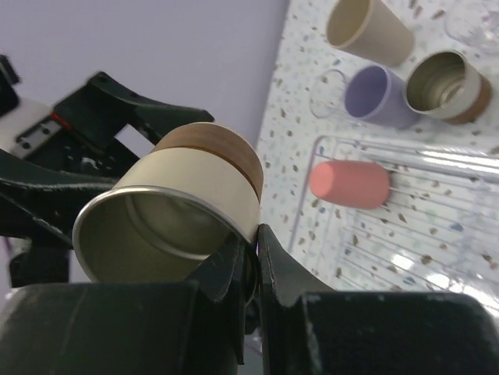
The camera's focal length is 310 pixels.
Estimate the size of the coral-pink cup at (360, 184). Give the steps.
Real span ≈ 12.6 cm
Opposite edges: (308, 180), (389, 187)
Apparent span = √((389 − 308)² + (187 − 180)²) = 81 px
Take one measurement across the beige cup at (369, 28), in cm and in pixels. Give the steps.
Real span ≈ 14.1 cm
Opposite edges: (331, 15), (414, 43)
Apparent span = √((414 − 331)² + (43 − 15)²) = 88 px
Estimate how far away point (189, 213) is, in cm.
16.7
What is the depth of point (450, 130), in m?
0.429
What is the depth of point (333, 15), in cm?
47.4
